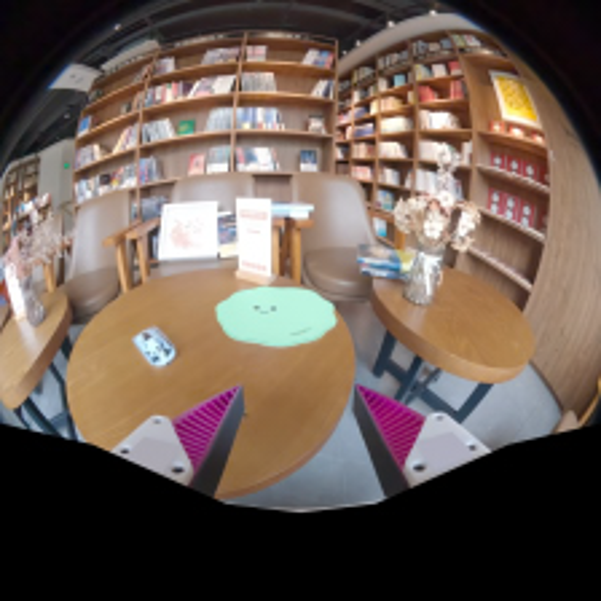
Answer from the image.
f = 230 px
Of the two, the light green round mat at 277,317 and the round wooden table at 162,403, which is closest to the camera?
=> The round wooden table
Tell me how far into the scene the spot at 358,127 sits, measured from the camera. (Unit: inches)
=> 114.9 inches
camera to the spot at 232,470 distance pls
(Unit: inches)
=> 8.1 inches
